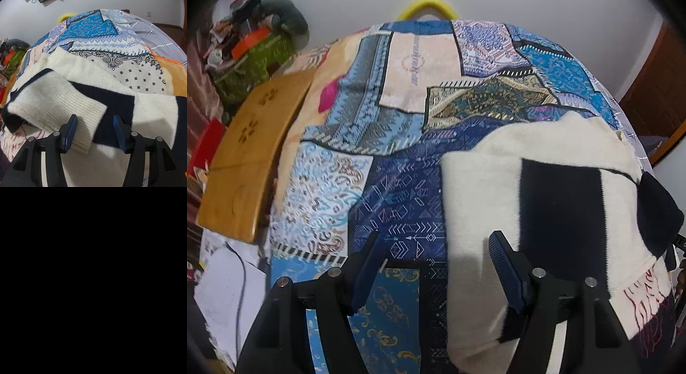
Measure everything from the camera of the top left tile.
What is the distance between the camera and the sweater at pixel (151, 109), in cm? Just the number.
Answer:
12.4
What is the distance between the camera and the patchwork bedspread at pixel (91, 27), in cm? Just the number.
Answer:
32.4
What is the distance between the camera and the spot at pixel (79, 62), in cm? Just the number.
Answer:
16.8
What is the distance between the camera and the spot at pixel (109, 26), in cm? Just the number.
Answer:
26.8
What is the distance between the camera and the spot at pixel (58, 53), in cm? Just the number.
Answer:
17.9
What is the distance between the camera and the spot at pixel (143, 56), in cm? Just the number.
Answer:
18.0
